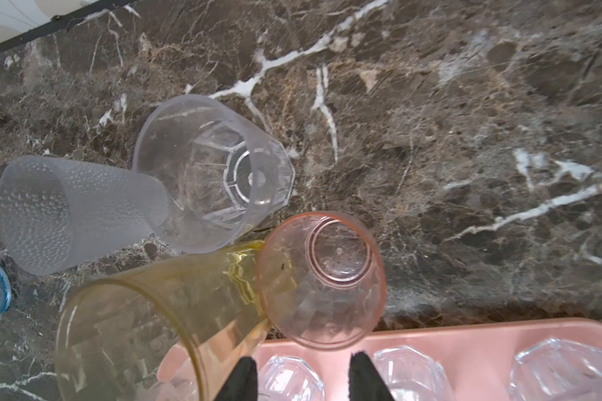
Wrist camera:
### If the gripper moves 69 millimeters in the direction it points, is it still short of the frosted whitish dimpled tumbler at <74, 209>, or not? (Y/N)
Y.

### From fingertips to the salmon-pink rectangular tray at <474, 350>, what's the distance? Reply in plain English.
171 millimeters, roughly.

### can u tell if the frosted whitish dimpled tumbler at <74, 209> is left or right of gripper
Reply in plain English.
Hmm, left.

